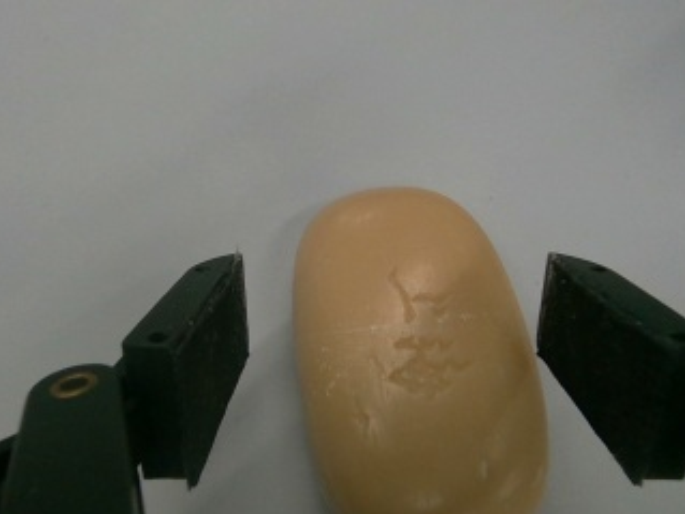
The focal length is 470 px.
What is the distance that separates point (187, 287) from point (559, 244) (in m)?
0.12

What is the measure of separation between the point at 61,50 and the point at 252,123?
0.08 metres

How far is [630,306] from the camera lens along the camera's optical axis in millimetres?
76

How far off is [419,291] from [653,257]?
0.09 m

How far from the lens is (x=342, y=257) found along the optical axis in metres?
0.12

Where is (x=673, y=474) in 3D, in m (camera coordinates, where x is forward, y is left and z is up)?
(0.070, -0.050, -0.033)

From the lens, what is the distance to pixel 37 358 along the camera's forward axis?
12.7 cm

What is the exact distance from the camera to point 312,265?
12.1 cm

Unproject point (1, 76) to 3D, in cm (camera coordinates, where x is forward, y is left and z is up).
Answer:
(17.0, 12.5, 6.6)

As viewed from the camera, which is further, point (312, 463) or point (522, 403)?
point (312, 463)

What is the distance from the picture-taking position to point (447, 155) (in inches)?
6.28

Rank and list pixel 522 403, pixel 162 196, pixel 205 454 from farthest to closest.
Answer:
pixel 162 196 > pixel 522 403 > pixel 205 454

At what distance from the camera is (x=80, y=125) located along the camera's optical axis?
162mm

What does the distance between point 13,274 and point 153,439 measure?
100 millimetres

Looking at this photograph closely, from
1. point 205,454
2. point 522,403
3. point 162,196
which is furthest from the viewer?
point 162,196

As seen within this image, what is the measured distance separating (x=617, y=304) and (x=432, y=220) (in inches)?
2.13

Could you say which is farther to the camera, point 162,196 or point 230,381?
point 162,196

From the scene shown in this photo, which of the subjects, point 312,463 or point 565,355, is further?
point 312,463

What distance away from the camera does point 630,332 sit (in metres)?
0.07

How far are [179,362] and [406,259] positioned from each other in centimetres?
6.4

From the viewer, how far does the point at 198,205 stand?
0.15 m

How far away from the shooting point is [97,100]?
6.56 inches

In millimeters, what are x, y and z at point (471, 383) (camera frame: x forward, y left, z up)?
(102, -28, -28)
